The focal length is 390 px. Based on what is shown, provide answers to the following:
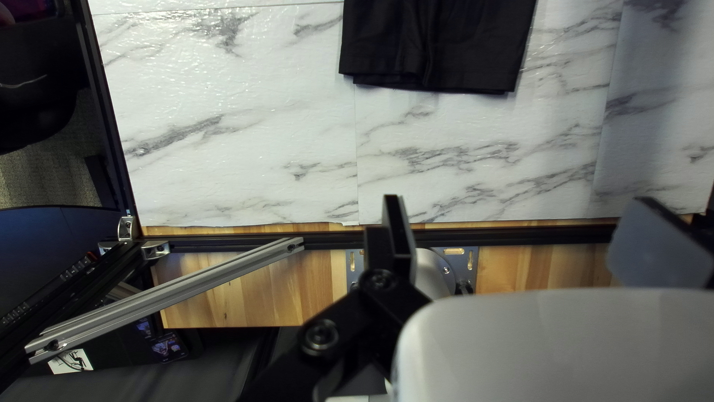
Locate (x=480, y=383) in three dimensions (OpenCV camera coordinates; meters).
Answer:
(0.022, 0.030, 0.064)

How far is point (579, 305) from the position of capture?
0.076m

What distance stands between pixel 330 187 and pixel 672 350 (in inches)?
18.32

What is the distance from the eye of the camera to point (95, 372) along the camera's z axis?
104.3 centimetres

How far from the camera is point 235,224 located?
545 mm

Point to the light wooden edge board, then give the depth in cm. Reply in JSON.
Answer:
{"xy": [238, 298], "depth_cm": 59.3}

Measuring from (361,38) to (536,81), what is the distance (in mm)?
218

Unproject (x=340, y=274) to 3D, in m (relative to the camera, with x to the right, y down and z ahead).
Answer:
(-0.008, 0.103, 0.573)

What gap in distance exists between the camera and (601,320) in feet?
0.239

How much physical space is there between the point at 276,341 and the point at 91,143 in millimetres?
1007

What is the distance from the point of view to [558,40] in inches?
17.95

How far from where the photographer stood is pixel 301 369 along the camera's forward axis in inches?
3.54

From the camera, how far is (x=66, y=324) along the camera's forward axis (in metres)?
0.374

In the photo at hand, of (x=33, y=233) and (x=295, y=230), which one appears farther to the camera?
(x=33, y=233)

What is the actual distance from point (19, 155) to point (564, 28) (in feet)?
5.872

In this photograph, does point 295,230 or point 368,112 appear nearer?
point 368,112

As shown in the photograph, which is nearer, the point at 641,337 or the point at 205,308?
the point at 641,337

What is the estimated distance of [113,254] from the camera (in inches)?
19.92
